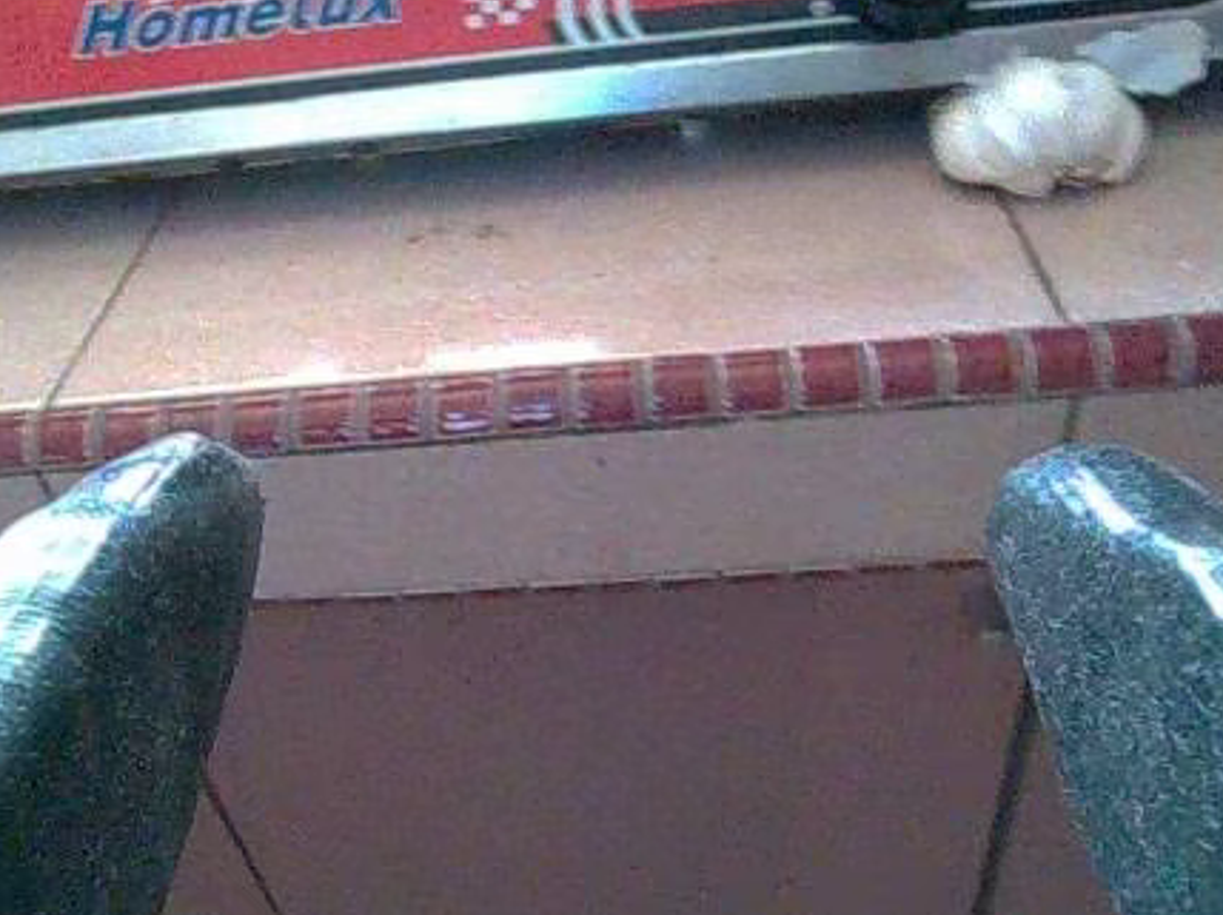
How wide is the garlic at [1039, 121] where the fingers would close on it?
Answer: roughly 3.8 cm
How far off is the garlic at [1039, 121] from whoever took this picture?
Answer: roughly 31.6 cm
